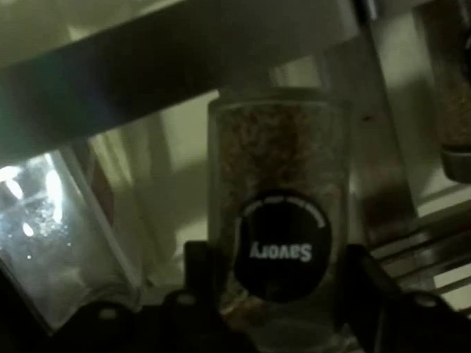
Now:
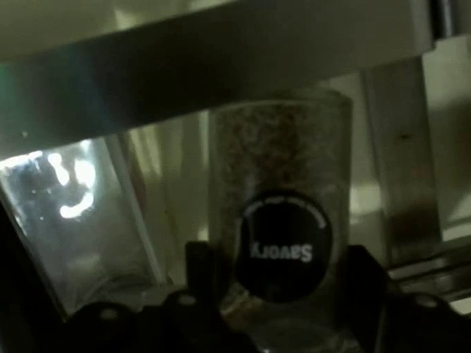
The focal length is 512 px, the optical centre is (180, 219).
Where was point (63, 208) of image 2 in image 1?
[33, 223]
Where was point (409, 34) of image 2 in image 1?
[338, 19]
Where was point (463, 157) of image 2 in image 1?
[428, 132]
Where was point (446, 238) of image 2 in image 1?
[421, 214]
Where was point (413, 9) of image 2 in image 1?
out of view
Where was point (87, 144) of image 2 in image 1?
[48, 156]
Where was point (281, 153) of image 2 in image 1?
moved
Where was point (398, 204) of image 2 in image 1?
[369, 185]
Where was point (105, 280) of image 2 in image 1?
[86, 291]
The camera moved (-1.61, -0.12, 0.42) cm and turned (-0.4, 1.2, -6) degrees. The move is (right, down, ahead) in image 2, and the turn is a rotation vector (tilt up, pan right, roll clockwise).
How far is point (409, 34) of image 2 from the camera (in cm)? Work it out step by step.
Same point in image 1: (338, 19)
Lens distortion: small
Corrected for the turn = (338, 19) rotated by (0.4, -1.2, 6) degrees = (347, 33)
Shift in x = 347 - 409 = -62 px
Pixels from centre = 347 - 180 = 167 px
Depth = (focal length * move right - pixels from centre * move ahead) / shift = (512 * (-1.61) - 167 * 0.42) / (-62) = (-824.32 - 70.14) / (-62) = -894.46 / (-62) = 14.4 cm
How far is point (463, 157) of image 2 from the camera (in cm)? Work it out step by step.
Same point in image 1: (428, 132)
Lens distortion: small
Corrected for the turn = (428, 132) rotated by (0.4, -1.2, 6) degrees = (423, 155)
Shift in x = 423 - 463 = -40 px
Pixels from centre = 423 - 180 = 243 px
Depth = (focal length * move right - pixels from centre * move ahead) / shift = (512 * (-1.61) - 243 * 0.42) / (-40) = (-824.32 - 102.06) / (-40) = -926.38 / (-40) = 23.2 cm
